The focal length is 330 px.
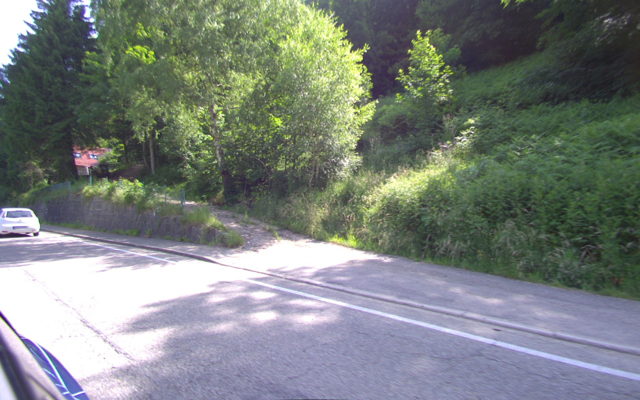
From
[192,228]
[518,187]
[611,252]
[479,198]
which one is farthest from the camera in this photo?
[192,228]

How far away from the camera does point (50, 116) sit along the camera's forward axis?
30.7 meters

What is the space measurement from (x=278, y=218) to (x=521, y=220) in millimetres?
9242

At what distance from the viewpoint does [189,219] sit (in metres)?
13.0

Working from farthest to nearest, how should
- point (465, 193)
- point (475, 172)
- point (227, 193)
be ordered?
point (227, 193), point (475, 172), point (465, 193)

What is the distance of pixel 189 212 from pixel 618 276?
12621mm

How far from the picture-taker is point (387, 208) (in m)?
10.9

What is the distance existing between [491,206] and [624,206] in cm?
240

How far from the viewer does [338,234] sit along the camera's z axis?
38.7ft

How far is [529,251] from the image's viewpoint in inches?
265

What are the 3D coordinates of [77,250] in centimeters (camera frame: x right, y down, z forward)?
(-822, 172, 1148)

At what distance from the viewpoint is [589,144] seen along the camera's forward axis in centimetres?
868

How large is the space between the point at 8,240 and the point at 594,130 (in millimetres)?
22605

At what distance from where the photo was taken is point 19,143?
109ft

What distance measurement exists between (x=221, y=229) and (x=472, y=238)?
7.95 m

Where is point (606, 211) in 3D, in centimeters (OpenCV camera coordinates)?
(529, 22, 604)

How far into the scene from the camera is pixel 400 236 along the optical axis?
9.29 meters

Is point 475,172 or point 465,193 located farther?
point 475,172

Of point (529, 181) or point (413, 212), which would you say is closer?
point (529, 181)

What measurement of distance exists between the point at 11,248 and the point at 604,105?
22233 millimetres

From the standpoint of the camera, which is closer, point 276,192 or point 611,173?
point 611,173

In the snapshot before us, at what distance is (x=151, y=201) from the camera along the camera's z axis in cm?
1531

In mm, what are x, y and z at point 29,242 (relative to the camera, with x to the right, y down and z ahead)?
(-12436, 1828, 14463)
